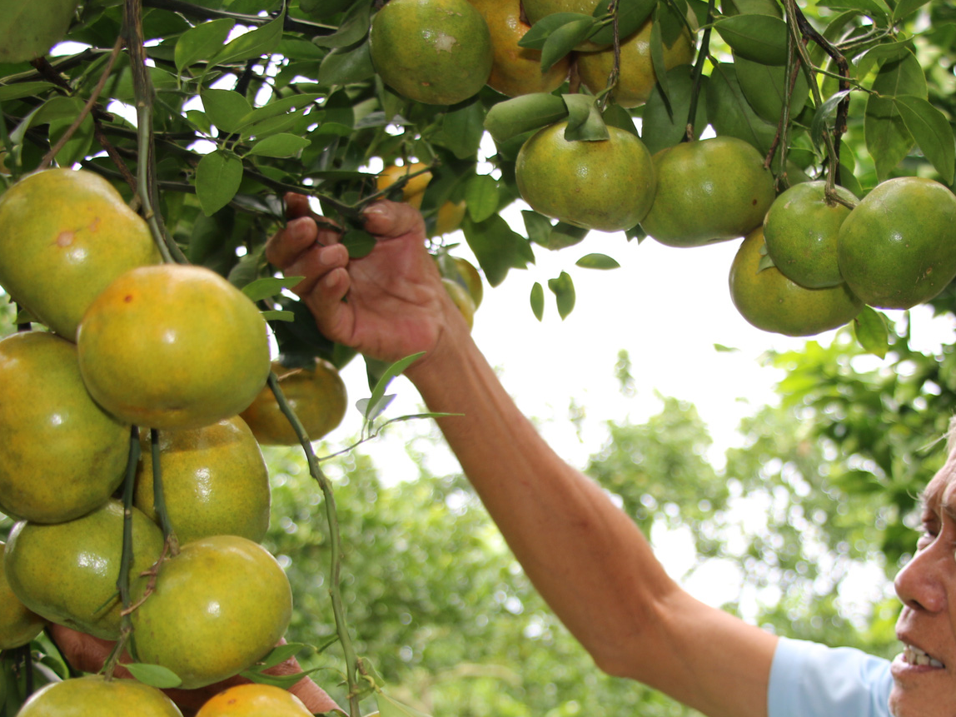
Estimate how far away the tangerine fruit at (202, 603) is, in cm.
57.9
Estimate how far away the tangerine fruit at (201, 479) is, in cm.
63.9
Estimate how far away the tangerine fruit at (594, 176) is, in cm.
71.5
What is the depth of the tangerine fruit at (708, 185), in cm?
74.8
